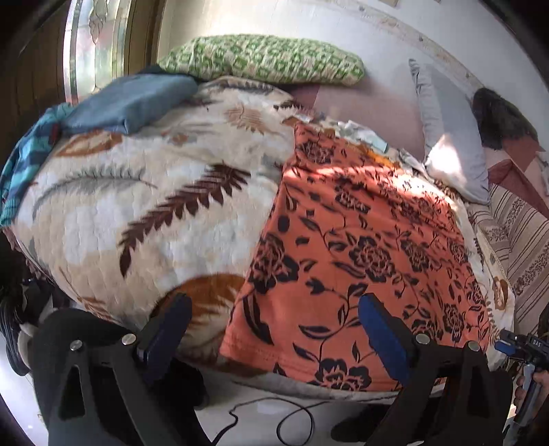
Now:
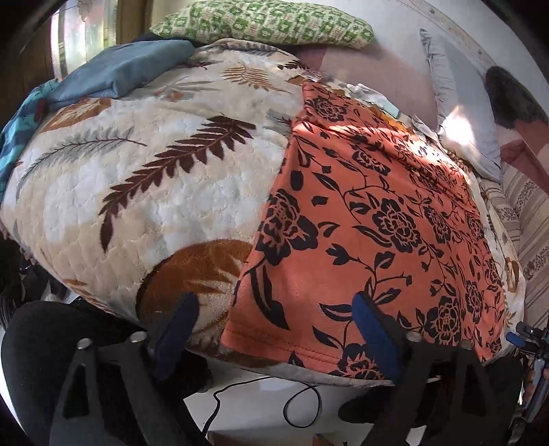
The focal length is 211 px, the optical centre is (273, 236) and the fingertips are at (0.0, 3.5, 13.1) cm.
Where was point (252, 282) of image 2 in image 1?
[244, 307]
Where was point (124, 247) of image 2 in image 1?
[141, 276]
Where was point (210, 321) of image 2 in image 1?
[211, 337]
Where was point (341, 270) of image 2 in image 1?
[318, 299]
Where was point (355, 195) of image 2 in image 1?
[334, 235]
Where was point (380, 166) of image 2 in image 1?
[361, 206]
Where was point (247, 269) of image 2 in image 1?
[241, 297]
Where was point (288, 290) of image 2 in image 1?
[273, 314]
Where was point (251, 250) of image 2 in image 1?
[244, 282]
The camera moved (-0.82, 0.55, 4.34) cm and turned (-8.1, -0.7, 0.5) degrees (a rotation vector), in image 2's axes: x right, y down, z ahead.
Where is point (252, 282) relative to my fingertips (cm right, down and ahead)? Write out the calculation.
Same point in image 1: (244, 307)
Lens distortion: small
With the camera's turn undone = (244, 307) rotated by (8.1, 0.7, -0.5) degrees = (248, 275)
Parallax in y = 275 - 282 = -7 px, too small to triangulate
Depth: about 13.8 cm
Right of the camera = (x - centre x) * depth / focal length = (252 - 273) * 13.8 / 211 = -1.4 cm
Down from the camera = (y - centre y) * depth / focal length = (282 - 236) * 13.8 / 211 = 3.0 cm
Offset = (right, down, depth) - fingertips = (-1.4, 3.0, 13.8) - (0.0, 3.5, 13.1) = (-1.4, -0.5, 0.7) cm
Between the fingers? maybe
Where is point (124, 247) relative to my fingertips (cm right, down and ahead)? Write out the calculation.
Same point in image 1: (141, 276)
Lens distortion: too large to triangulate
Depth: about 13.8 cm
Right of the camera: about -12.0 cm
Down from the camera: about 0.9 cm
Offset = (right, down, depth) - fingertips = (-12.0, 0.9, 13.8) - (0.0, 3.5, 13.1) = (-12.0, -2.6, 0.7) cm
Between the fingers? no
